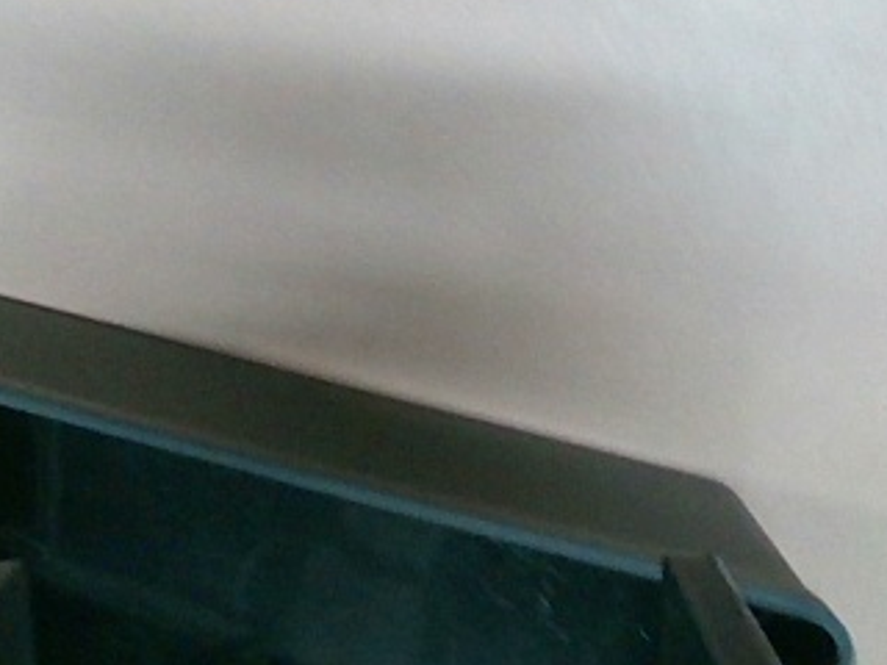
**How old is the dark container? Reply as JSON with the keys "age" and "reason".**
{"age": null, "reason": "The photo doesn't show how old the container is."}

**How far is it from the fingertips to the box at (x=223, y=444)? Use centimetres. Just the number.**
10.8

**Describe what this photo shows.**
A dark container with a broad rim and a rounded corner fills the lower part of the view, and its inside is a dark blue-green. Behind it is a plain, pale grey surface with soft shadows. The picture is rather blurry and grainy.

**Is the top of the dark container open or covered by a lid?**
It looks open, with no lid over it.

